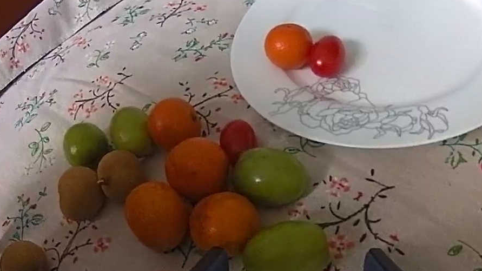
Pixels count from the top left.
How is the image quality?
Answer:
The image is a little soft and grainy, but the objects are easy to make out.
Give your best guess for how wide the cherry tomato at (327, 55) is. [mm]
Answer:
21 mm
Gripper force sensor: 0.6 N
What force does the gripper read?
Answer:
The gripper force sensor reads 0.6 N.
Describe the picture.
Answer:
Several orange, green, brown and red fruits lie on a floral cloth, next to a white plate holding one orange fruit and one small red one.
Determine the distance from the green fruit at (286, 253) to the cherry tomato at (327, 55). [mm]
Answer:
125 mm
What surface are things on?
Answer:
A pale cloth with a floral pattern
